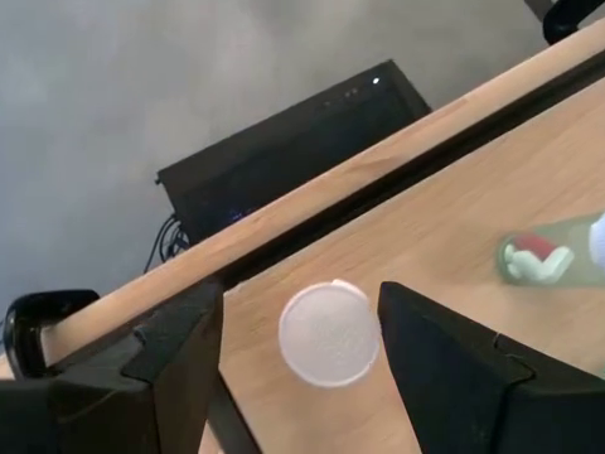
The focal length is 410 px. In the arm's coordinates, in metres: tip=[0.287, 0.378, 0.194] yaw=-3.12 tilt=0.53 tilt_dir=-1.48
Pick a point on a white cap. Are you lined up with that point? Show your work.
White cap: pixel (330, 331)
Where the gripper would land: (303, 302)
Offset right in the image: about 0.011 m
Offset up in the image: about -0.010 m
Image right, in the arm's axes = (cos(yaw), sin(yaw)) = (cos(-3.12), sin(-3.12)) = (-1.000, -0.022)
Image up, in the arm's axes = (-sin(yaw), cos(yaw)) = (0.022, -1.000)
Move = offset right * image right + offset up * image up = 0.011 * (-1.000, -0.022) + (-0.010) * (0.022, -1.000) = (-0.011, 0.010) m
Target = tip + move = (0.287, 0.378) + (-0.011, 0.010) = (0.276, 0.388) m
Length of the move = sqrt((-0.011)^2 + 0.010^2) = 0.015 m
Lined up (within 0.02 m)? 0.015 < 0.02, so yes
